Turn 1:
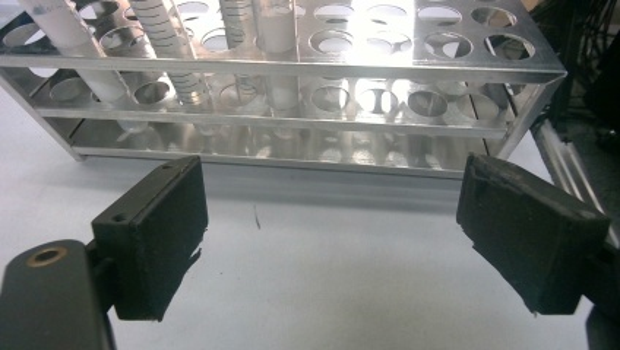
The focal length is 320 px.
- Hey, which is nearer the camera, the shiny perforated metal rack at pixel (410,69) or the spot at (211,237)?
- The shiny perforated metal rack at pixel (410,69)
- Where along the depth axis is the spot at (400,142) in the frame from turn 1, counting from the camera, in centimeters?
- About 18.2 centimeters
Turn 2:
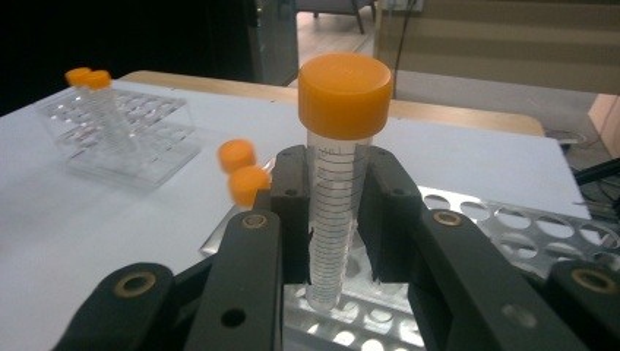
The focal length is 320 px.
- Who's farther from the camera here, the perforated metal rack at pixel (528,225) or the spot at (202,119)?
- The spot at (202,119)
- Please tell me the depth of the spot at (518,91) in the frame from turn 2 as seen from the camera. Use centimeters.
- About 207.8 centimeters
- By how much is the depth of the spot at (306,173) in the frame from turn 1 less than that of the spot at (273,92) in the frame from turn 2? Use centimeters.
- 40.7 centimeters
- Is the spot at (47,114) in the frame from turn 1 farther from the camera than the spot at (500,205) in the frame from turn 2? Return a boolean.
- False
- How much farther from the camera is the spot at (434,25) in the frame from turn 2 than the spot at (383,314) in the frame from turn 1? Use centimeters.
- 122.4 centimeters
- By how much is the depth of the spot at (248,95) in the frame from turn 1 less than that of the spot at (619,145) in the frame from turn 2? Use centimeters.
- 131.2 centimeters
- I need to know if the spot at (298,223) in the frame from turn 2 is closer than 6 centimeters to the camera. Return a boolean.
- False
